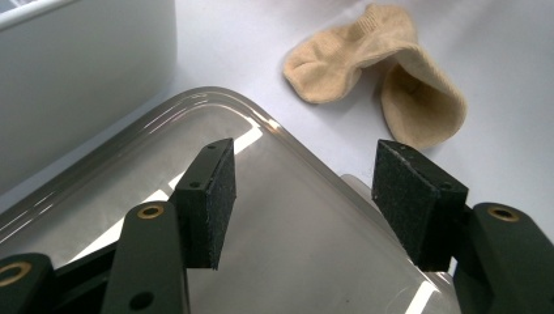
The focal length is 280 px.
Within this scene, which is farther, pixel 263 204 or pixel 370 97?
pixel 370 97

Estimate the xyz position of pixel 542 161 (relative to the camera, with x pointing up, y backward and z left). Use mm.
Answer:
(-4, -202, -192)

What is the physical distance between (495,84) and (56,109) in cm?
29.0

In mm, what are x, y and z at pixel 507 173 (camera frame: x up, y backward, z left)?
(-12, -190, -157)

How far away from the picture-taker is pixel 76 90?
110 millimetres

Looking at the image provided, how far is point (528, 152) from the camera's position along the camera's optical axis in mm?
202

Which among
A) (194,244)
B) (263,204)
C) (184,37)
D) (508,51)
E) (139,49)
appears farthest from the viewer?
(508,51)

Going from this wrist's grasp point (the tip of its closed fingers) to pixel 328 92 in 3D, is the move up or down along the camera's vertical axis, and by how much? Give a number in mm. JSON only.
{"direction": "up", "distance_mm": 46}

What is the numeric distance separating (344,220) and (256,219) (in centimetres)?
4.7

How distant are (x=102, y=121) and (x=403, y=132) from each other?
0.169 m

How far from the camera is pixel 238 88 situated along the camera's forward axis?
17.2 centimetres

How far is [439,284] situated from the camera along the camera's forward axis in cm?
14.5

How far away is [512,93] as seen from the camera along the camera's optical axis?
226mm

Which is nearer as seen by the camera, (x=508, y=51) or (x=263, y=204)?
(x=263, y=204)

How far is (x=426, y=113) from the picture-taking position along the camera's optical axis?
0.182 metres

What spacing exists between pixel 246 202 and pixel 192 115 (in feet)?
0.186

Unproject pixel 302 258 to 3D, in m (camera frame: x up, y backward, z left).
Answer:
(-0.050, -0.137, -0.013)

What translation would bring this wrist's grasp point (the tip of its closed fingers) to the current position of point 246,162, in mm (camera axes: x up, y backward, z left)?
(3, -40, 26)

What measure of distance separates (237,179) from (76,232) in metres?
0.074

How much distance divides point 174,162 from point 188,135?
1.7 centimetres

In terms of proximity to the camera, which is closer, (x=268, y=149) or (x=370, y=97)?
(x=268, y=149)

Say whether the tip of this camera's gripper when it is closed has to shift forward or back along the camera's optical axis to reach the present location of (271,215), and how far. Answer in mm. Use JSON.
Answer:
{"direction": "forward", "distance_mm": 31}

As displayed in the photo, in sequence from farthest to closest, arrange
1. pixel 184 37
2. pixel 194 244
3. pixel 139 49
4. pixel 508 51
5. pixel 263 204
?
pixel 508 51 → pixel 184 37 → pixel 263 204 → pixel 139 49 → pixel 194 244

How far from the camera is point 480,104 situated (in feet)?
0.697

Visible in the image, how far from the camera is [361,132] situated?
0.583 feet

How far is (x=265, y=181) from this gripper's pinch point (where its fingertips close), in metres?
0.041

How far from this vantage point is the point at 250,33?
19.2cm
